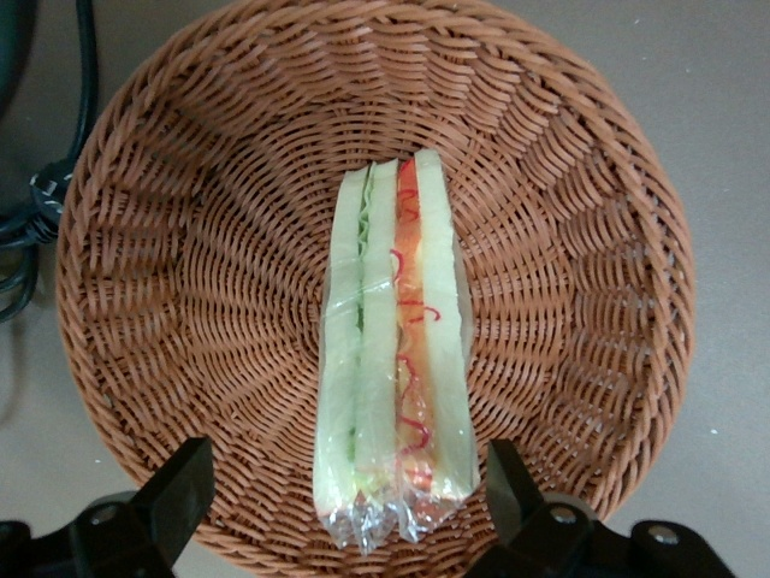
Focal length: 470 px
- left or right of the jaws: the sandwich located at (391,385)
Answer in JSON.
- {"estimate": "right"}
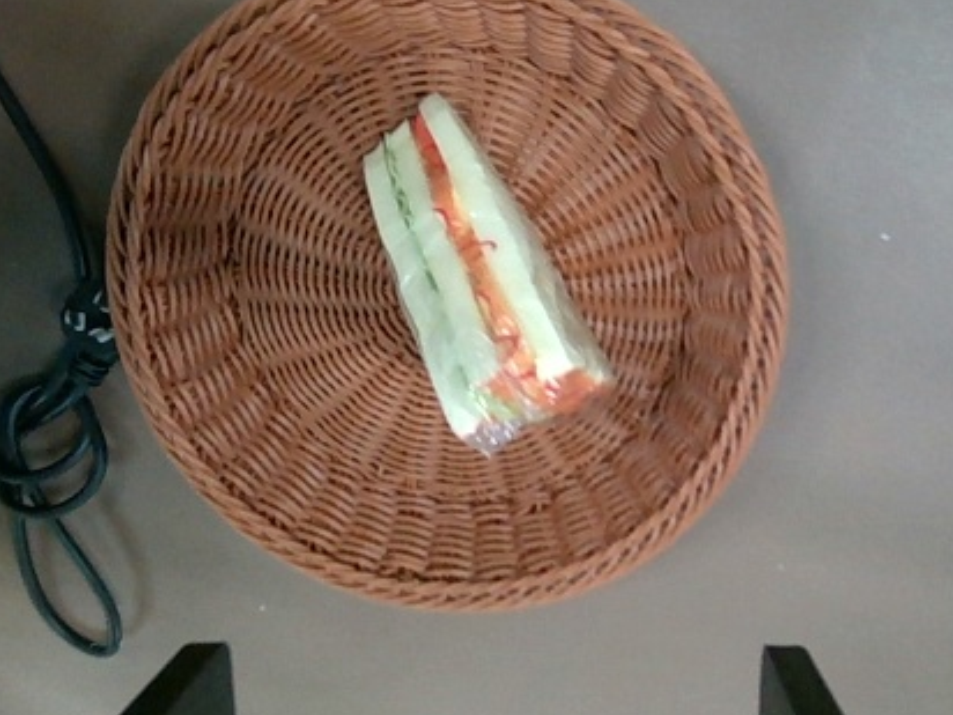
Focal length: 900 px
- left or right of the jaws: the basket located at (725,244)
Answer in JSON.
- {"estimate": "right"}
